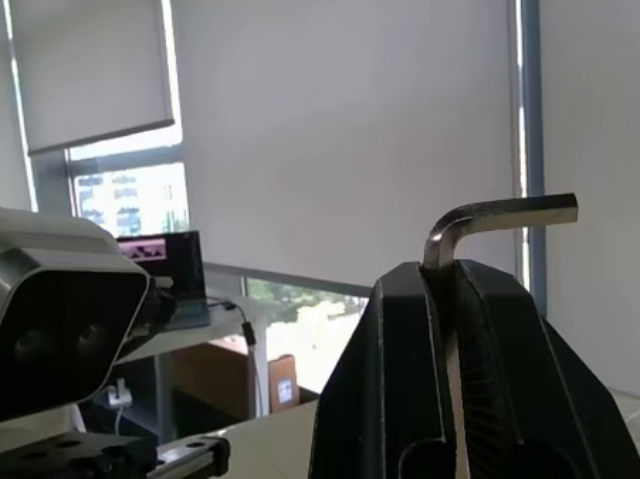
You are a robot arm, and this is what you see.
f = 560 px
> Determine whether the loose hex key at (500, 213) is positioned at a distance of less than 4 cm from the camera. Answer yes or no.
No
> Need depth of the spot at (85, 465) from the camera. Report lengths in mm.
Approx. 126 mm
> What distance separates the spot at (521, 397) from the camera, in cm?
Approx. 6.1 cm
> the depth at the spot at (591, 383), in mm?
Approx. 63 mm
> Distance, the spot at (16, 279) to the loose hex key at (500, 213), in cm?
Approx. 9.3 cm
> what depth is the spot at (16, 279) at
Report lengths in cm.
Approx. 11.3 cm
